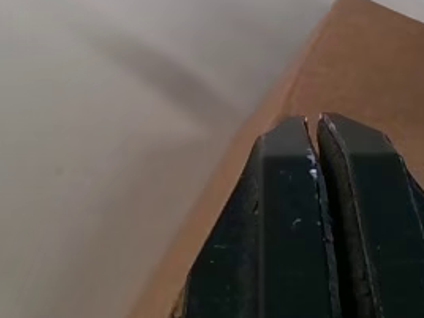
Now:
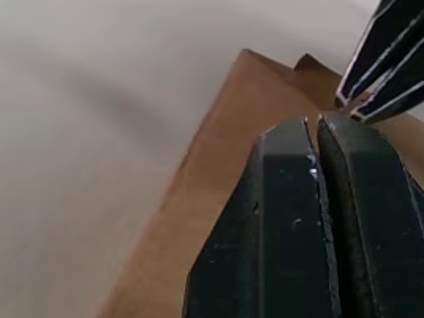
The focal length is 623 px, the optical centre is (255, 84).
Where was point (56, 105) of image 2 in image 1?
[109, 79]
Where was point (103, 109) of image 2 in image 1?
[156, 89]
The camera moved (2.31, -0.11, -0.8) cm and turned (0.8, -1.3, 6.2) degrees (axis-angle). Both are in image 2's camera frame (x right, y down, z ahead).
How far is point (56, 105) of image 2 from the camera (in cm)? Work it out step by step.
In image 1: (109, 79)
Lens distortion: small
Corrected for the turn = (109, 79) rotated by (-0.8, 1.3, -6.2) degrees = (125, 103)
Shift in x = 125 - 56 = 69 px
Pixels from centre = 125 - 255 = -130 px
Depth = (focal length × move right - pixels from centre × move ahead) / shift = (623 × 2.31 - (-130) × (-0.8)) / 69 = (1439.13 - 104) / 69 = 1335.13 / 69 = 19.3 cm
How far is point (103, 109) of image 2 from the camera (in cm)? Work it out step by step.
In image 1: (156, 89)
Lens distortion: small
Corrected for the turn = (156, 89) rotated by (-0.8, 1.3, -6.2) degrees = (172, 108)
Shift in x = 172 - 103 = 69 px
Pixels from centre = 172 - 255 = -83 px
Depth = (focal length × move right - pixels from centre × move ahead) / shift = (623 × 2.31 - (-83) × (-0.8)) / 69 = (1439.13 - 66.4) / 69 = 1372.73 / 69 = 19.9 cm
